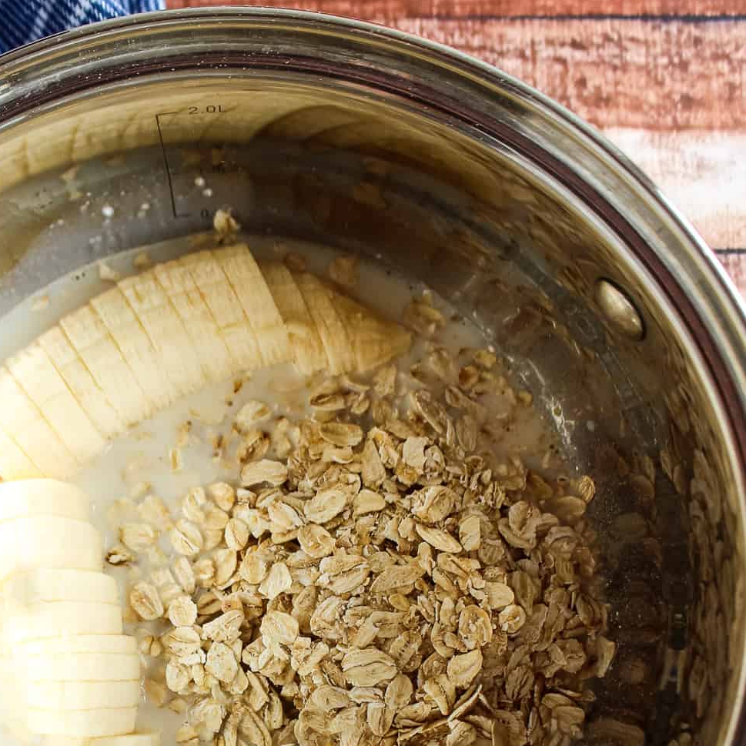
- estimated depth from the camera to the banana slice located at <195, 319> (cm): 40.1
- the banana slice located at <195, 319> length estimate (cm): 3.1
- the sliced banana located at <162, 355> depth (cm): 40.0
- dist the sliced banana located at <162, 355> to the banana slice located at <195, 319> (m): 0.011
